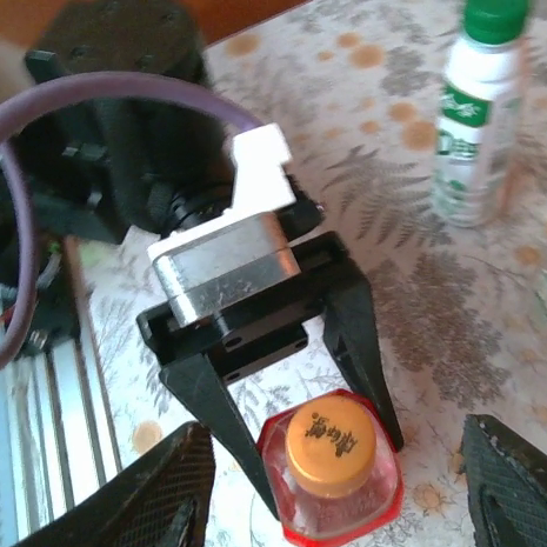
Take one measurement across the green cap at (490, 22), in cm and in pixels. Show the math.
True size ≈ 3.5 cm
Opposite edges: (462, 22), (525, 22)
Size in the image = 525 - 462 = 63 px
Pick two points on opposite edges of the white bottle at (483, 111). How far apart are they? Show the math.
True size ≈ 5.4 cm
Opposite edges: (440, 107), (518, 115)
Size in the image = √((518 - 440)² + (115 - 107)²) = 78 px
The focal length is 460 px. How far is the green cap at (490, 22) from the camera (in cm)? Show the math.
Distance from the camera = focal length · true size / size in the image = 460 · 3.5 / 63 = 25.6 cm
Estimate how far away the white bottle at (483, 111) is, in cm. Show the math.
Distance from the camera = focal length · true size / size in the image = 460 · 5.4 / 78 = 31.8 cm
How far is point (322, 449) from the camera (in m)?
0.14
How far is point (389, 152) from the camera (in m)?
0.48
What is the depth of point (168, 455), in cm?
7.4
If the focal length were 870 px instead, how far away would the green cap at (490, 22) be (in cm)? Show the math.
Distance from the camera = focal length · true size / size in the image = 870 · 3.5 / 63 = 48.3 cm
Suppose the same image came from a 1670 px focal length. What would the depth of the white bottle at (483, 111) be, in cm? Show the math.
Distance from the camera = focal length · true size / size in the image = 1670 · 5.4 / 78 = 115.6 cm
